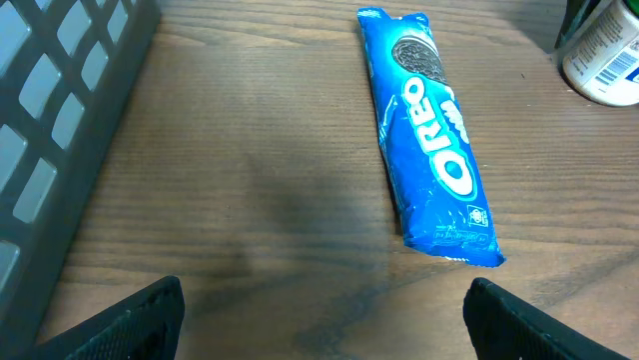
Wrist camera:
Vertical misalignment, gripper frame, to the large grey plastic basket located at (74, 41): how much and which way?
Roughly 65 millimetres up.

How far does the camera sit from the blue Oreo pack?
192 millimetres from the camera.

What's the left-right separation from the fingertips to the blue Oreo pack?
My estimate is 62 millimetres to the right.

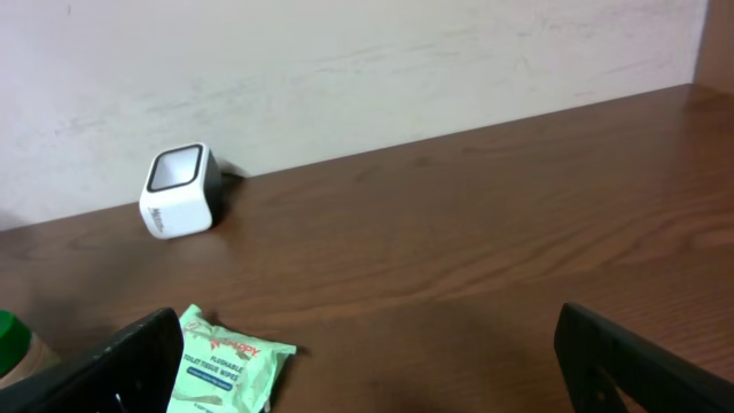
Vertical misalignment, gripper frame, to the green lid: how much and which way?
Roughly 139 millimetres down.

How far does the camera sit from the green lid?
273 millimetres from the camera.

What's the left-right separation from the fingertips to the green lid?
My estimate is 256 millimetres to the left.

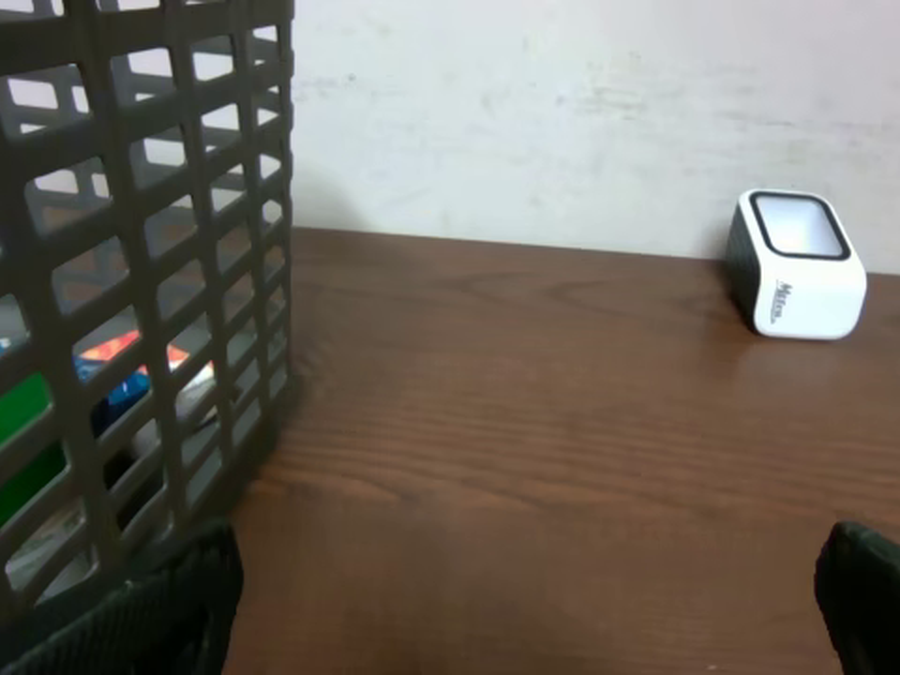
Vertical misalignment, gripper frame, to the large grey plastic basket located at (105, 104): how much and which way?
Roughly 58 millimetres up.

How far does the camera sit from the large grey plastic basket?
158 millimetres from the camera.

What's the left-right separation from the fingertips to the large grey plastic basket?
My estimate is 110 millimetres to the left.

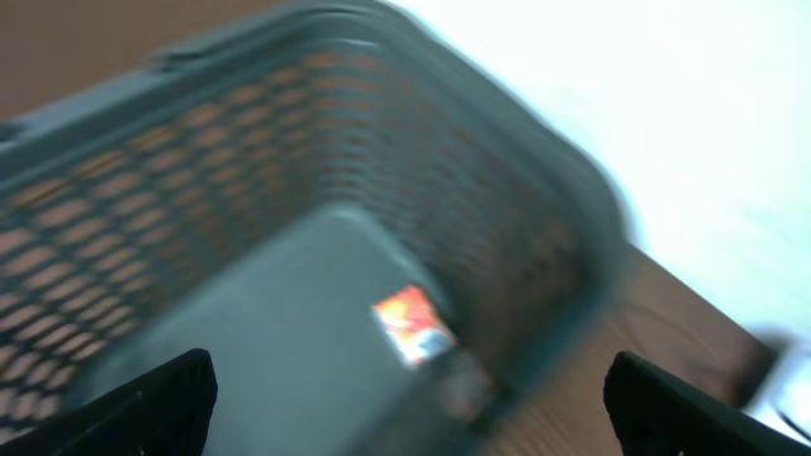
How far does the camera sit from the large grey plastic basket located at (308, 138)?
388 millimetres from the camera.

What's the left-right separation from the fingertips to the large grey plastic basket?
My estimate is 94 millimetres to the left.

